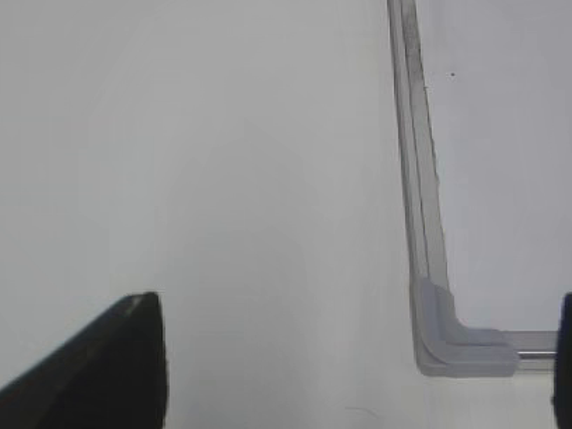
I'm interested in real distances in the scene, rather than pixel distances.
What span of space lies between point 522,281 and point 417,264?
0.186 ft

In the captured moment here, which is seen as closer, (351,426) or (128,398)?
(128,398)

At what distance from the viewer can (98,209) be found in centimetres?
42.0

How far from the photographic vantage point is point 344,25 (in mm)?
495

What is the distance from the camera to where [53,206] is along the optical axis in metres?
0.423

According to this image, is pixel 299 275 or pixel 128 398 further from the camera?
pixel 299 275

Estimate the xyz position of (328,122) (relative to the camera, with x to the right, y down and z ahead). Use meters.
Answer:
(0.028, -0.060, 0.444)

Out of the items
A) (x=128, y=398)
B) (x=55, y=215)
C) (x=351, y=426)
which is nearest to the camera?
(x=128, y=398)

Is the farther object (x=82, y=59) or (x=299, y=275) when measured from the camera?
(x=82, y=59)

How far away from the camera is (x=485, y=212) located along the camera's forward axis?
0.394m

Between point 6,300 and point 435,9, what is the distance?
0.342 m

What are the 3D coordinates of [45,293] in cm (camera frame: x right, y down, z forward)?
(-13.0, 4.2, 39.1)

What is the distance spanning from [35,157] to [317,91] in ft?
0.603

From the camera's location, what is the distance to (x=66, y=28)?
1.682 feet

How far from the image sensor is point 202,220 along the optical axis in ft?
1.344

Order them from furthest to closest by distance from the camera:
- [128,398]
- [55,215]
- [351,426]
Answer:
[55,215], [351,426], [128,398]

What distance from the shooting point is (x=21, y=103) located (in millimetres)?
474

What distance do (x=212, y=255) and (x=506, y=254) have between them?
0.539 ft

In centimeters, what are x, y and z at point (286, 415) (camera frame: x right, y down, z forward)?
(0.1, 9.6, 34.3)

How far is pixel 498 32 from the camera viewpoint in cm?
47.6

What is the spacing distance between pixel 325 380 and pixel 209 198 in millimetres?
132

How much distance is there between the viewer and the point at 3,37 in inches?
20.17

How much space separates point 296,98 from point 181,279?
0.483ft
